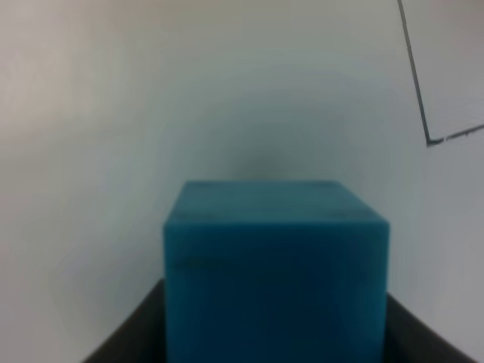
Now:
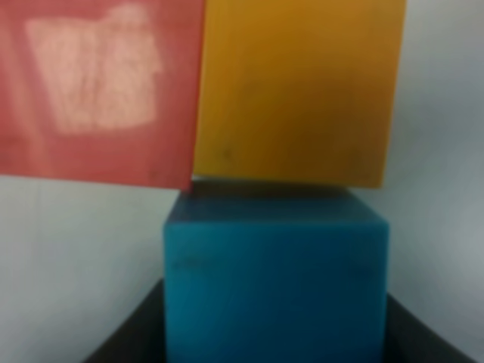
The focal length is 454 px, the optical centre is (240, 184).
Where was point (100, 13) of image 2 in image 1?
out of view
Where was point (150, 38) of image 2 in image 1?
out of view
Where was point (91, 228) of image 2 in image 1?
out of view
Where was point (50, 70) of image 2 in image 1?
out of view
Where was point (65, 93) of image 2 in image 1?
out of view
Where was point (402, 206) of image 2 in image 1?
out of view
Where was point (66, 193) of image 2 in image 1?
out of view
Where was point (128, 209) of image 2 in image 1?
out of view
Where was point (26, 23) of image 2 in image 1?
out of view
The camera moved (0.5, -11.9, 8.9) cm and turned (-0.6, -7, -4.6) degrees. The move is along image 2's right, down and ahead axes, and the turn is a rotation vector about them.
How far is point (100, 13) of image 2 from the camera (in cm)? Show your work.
Same point in image 1: out of view, so can't triangulate
Estimated depth: about 8.8 cm
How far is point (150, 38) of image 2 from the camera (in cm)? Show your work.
Same point in image 1: out of view, so can't triangulate
Estimated depth: about 8.9 cm
